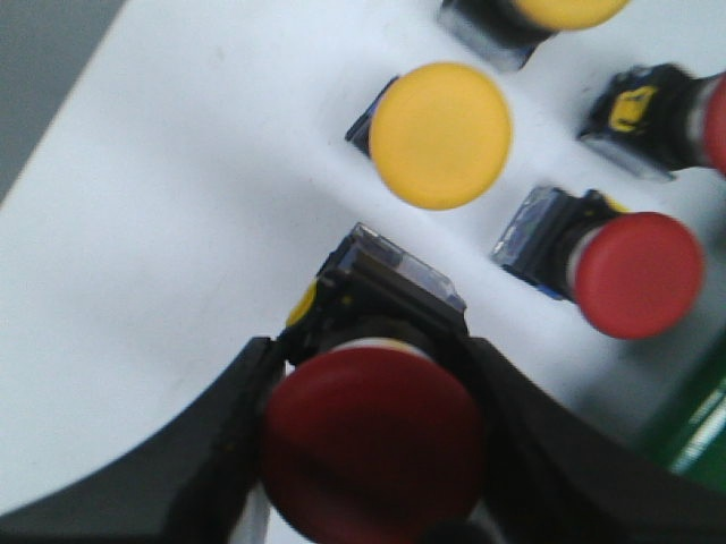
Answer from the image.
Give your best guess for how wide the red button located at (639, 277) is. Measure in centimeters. 3.7 cm
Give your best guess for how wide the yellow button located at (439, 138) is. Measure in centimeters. 3.7 cm
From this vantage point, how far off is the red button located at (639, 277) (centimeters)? 15.8 cm
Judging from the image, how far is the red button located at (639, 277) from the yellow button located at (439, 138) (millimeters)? 70 mm
